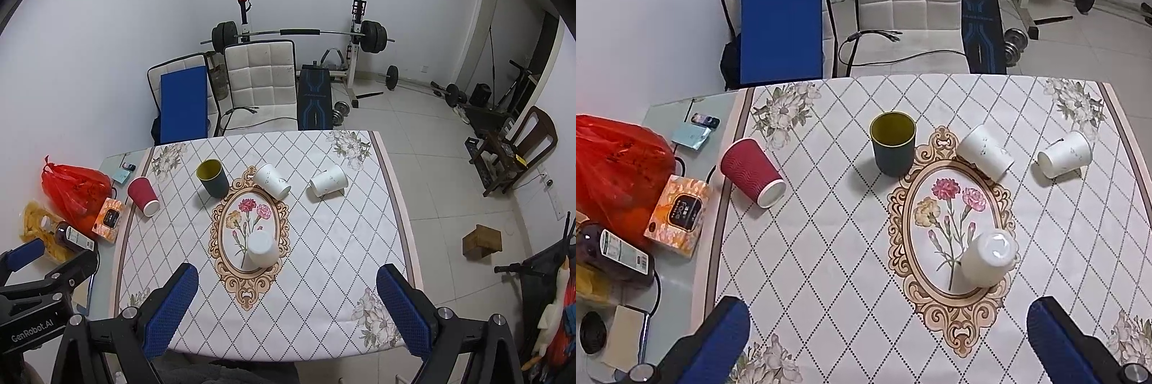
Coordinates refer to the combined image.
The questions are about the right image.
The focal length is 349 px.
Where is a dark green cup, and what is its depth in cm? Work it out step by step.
Pixel: (892, 142)
Edge pixels: (889, 176), (894, 110)
Span in pixels = sqrt((894 - 889)**2 + (176 - 110)**2) = 66 px
Real span ~ 11.2 cm
Depth = focal length * real span / span in pixels = 349 * 11.2 / 66 = 59.2 cm
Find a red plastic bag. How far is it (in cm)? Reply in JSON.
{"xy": [598, 163], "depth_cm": 45.9}
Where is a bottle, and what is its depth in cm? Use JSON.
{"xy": [598, 246], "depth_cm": 40.2}
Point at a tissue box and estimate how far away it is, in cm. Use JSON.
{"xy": [678, 207], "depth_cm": 54.5}
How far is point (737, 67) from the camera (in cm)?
113.1
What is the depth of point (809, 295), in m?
0.520
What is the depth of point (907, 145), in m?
0.527
